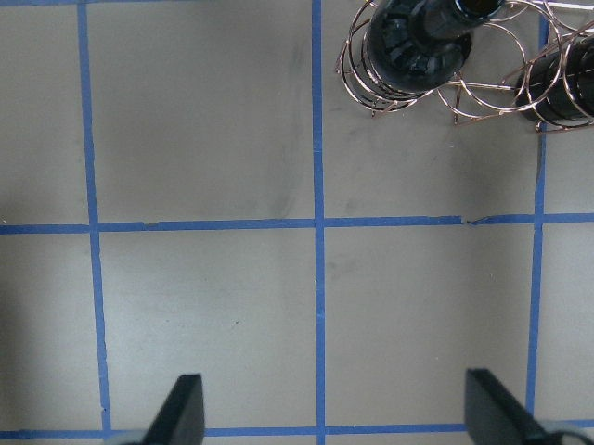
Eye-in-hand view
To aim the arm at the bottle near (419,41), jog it 6.2 cm right and 16.0 cm up.
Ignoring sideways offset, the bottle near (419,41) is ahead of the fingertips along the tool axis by 11.8 cm.
